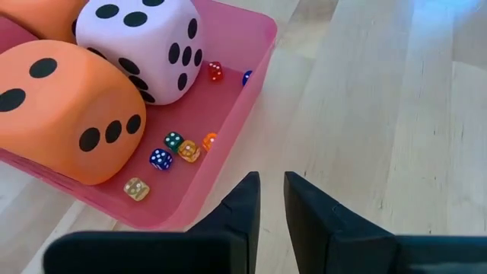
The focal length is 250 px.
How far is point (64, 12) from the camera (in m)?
0.20
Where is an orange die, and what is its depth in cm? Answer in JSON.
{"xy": [65, 107], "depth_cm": 14.5}
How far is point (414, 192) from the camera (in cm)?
21.1
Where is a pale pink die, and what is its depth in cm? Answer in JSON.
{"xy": [145, 46], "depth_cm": 17.8}
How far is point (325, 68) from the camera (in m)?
0.28
